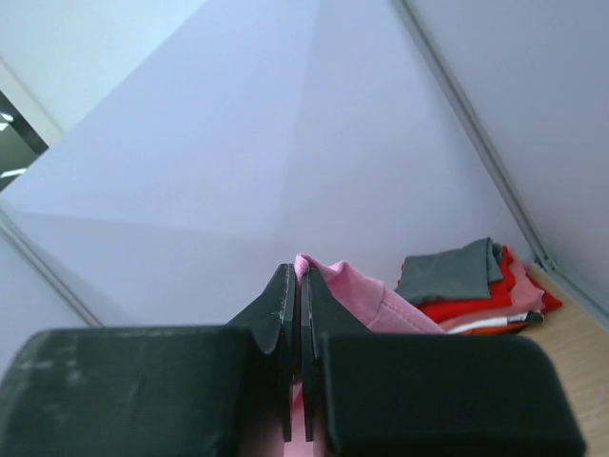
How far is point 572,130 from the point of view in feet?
1.639

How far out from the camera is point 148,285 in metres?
1.091

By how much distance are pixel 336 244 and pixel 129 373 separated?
0.952m

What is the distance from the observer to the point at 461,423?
0.030 meters

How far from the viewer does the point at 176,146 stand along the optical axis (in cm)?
94.0

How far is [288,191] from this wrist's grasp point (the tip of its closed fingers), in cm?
80.6

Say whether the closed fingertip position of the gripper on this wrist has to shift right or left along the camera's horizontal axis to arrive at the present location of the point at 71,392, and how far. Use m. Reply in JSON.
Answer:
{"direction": "left", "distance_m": 0.017}

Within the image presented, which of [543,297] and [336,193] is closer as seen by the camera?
[543,297]

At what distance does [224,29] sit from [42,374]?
94.1 centimetres

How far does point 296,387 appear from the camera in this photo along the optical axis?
97 millimetres

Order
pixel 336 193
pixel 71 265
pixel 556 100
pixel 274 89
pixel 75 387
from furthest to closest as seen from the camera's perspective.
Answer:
pixel 71 265
pixel 336 193
pixel 274 89
pixel 556 100
pixel 75 387

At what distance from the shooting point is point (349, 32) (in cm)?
81.0

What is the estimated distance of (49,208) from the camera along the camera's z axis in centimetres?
104.6

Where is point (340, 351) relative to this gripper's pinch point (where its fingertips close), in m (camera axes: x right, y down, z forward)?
(0.006, -0.006, -0.115)

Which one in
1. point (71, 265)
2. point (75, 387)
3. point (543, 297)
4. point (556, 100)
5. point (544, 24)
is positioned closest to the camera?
point (75, 387)

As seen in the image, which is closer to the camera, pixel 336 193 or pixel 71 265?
pixel 336 193

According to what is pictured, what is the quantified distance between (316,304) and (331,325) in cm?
1.4

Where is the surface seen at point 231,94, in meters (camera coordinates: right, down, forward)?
(-0.176, -0.316, 0.882)

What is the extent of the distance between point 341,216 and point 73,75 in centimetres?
117.2

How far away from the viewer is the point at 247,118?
35.31 inches

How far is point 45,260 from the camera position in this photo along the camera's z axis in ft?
3.631

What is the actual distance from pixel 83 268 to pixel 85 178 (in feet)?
0.918

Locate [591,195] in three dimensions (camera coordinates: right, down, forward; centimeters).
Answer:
(41.8, -4.7, 54.0)

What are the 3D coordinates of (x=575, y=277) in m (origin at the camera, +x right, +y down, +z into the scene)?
(0.571, 0.105, 0.781)

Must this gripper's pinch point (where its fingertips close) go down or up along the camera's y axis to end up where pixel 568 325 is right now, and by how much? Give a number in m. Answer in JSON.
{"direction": "down", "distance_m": 0.163}

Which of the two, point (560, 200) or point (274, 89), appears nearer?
point (560, 200)

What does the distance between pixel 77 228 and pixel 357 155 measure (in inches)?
31.91
